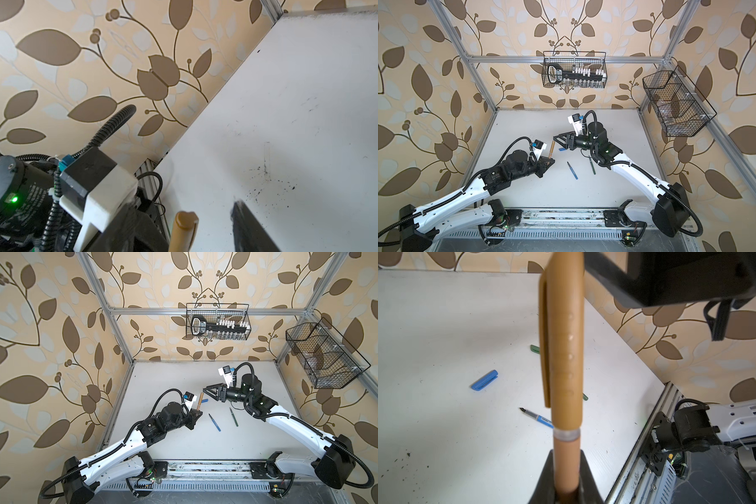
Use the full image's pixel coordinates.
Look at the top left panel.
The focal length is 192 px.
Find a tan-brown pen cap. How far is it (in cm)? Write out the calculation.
Pixel: (184, 230)
Opposite edges: (169, 243), (190, 248)
Span in pixels = √((190 − 169)² + (248 − 243)²) = 22 px
Actual span ≈ 1.3 cm
Distance from the camera = focal length × actual span ÷ span in pixels = 192 × 1.3 ÷ 22 = 11.3 cm
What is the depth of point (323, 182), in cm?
32.7
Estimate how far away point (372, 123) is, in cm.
32.6
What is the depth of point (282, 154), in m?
0.404
